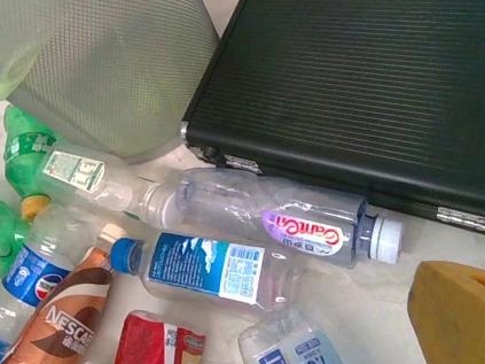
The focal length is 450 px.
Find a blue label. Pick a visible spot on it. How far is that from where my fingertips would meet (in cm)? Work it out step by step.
Where the fingertips would meet: at (185, 290), depth: about 9.3 cm
Blue label: at (31, 278), depth: about 41.2 cm
Forward = object depth - fingertip depth = 41.2 - 9.3 = 31.9 cm
Right of the fingertips: about -13.6 cm
Down from the fingertips: about 11.0 cm
Distance = sqrt(forward^2 + right^2 + down^2) = sqrt(31.9^2 + (-13.6)^2 + 11.0^2) = 36.4 cm
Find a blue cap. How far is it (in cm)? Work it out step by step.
Location: (126, 250)
Opposite edges: (122, 272), (128, 237)
Size in pixels = sqrt((128 - 122)^2 + (272 - 237)^2) = 36 px
Physical size: about 3.0 cm
Distance = focal length * physical size / size in pixels = 450 * 3.0 / 36 = 37.5 cm
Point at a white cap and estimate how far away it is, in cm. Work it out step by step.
Location: (385, 245)
Opposite edges: (381, 261), (391, 220)
Size in pixels = sqrt((391 - 381)^2 + (261 - 220)^2) = 42 px
Physical size: about 3.0 cm
Distance = focal length * physical size / size in pixels = 450 * 3.0 / 42 = 32.1 cm
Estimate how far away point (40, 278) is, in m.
0.413
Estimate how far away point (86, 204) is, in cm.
44.0
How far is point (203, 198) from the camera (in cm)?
38.4
